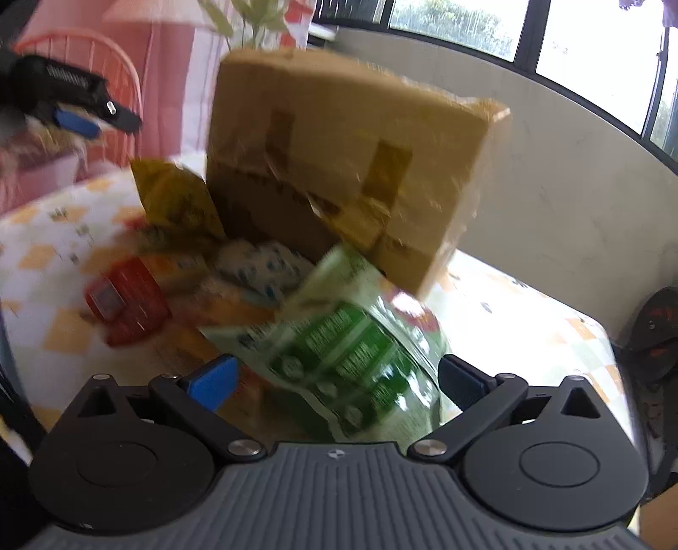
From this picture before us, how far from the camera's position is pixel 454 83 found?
115.1 cm

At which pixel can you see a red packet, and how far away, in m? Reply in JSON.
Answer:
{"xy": [127, 305], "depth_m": 0.229}

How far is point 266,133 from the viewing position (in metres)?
0.280

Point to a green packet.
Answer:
(352, 351)

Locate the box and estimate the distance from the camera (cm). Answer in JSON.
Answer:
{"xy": [339, 157], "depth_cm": 25.4}

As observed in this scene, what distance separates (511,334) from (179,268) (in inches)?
15.25

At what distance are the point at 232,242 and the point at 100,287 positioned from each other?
165 millimetres

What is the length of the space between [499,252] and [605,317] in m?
0.764

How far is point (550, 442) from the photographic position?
50 mm

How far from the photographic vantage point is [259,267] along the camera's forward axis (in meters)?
0.268

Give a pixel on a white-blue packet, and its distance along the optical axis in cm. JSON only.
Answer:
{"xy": [263, 262], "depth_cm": 27.2}

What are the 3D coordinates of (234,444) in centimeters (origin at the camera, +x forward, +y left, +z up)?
(5.7, 2.1, -3.4)

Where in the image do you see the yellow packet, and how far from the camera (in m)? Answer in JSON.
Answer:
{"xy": [178, 199], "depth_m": 0.295}

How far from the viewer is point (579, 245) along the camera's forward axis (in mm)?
1211

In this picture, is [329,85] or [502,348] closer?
[329,85]

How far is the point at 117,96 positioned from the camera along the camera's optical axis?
1.381 ft

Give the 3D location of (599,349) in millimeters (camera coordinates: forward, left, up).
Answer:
(366, -415, -109)

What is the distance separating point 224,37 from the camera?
21.05 inches

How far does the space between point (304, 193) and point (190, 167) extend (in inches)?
15.61

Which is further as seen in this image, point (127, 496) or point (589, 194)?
point (589, 194)

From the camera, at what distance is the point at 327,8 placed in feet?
4.285
